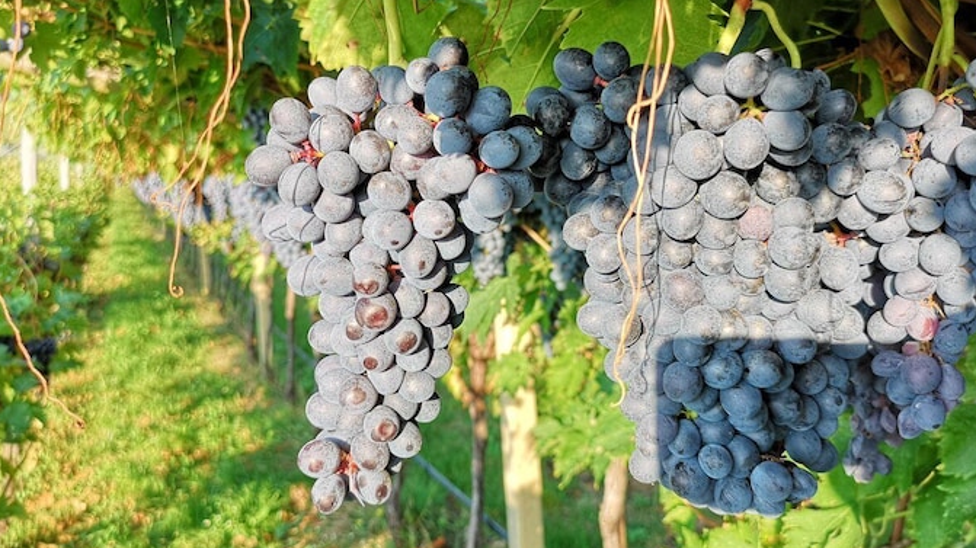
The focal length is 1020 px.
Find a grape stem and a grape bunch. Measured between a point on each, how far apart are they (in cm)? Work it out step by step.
Grape stem: at (946, 16), depth ≈ 46.1 cm
Grape bunch: at (389, 243), depth ≈ 43.0 cm
Gap across the image ≈ 26.9 cm
Depth gap = 46.1 - 43.0 = 3.1 cm
Straight-line distance = √(gap across the image² + depth gap²) = √(26.9² + 3.1²) = 27.1 cm
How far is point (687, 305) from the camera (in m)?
0.45
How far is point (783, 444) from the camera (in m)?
0.46
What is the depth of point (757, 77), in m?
0.41
